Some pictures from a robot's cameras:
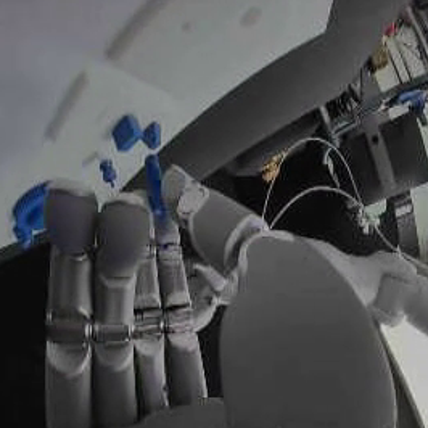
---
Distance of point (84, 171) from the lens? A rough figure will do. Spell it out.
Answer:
twenty-one centimetres
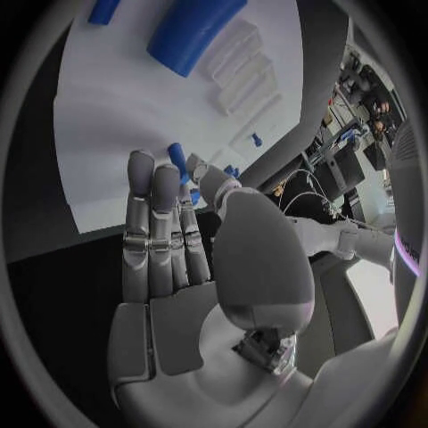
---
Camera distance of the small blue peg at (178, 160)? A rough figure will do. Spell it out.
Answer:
twelve centimetres
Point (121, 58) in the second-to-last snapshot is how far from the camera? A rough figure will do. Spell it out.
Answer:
twelve centimetres
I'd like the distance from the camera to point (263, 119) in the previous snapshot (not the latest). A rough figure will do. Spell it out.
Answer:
forty-five centimetres
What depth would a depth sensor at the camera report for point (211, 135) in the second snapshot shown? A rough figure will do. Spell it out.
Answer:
sixteen centimetres
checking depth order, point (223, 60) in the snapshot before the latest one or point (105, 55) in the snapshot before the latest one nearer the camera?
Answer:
point (105, 55) in the snapshot before the latest one
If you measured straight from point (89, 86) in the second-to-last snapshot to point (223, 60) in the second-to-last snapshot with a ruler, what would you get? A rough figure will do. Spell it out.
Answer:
eleven centimetres
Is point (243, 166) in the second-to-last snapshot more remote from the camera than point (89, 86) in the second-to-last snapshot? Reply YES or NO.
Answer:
YES
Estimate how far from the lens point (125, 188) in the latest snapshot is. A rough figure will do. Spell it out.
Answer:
fifteen centimetres
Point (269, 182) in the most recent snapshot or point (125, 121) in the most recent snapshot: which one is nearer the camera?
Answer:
point (125, 121) in the most recent snapshot
